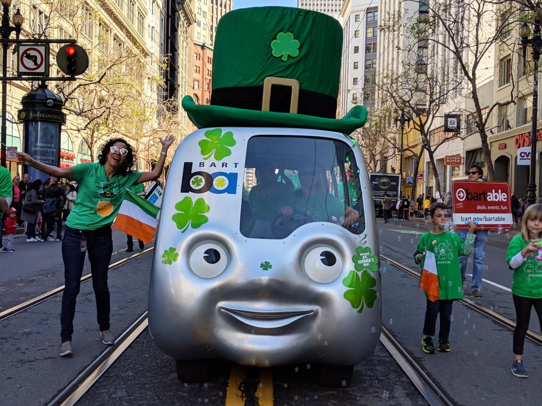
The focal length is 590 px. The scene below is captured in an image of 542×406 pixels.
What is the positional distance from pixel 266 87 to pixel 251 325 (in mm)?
2582

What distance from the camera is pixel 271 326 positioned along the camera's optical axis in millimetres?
3756

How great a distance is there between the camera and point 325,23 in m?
5.88

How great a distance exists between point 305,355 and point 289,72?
9.48ft

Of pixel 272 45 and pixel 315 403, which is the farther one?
pixel 272 45

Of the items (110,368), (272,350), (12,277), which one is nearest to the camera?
(272,350)

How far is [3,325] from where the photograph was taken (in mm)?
6117

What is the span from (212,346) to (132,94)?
29.3m

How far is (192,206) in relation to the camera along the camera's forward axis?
4.12 m

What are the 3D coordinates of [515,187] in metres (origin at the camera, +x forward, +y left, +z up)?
(33.62, -13.84, 0.90)

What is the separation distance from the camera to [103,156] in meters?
5.40

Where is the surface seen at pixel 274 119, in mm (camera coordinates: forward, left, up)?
(4539, -30, 638)

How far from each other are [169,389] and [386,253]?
1016 cm

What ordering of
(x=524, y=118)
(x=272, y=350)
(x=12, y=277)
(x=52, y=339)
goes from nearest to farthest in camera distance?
(x=272, y=350)
(x=52, y=339)
(x=12, y=277)
(x=524, y=118)

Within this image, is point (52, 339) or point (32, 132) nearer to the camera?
point (52, 339)

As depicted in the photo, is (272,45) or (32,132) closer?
(272,45)

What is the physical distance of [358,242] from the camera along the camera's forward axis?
402 centimetres

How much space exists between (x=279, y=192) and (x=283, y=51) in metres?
1.95

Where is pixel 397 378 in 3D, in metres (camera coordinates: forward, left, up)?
(4.61, -0.98, -1.37)

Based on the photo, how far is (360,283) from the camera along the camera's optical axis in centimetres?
389

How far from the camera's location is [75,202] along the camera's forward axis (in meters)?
5.29

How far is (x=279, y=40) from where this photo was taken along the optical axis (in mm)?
5738

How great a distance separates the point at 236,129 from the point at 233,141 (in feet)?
0.48
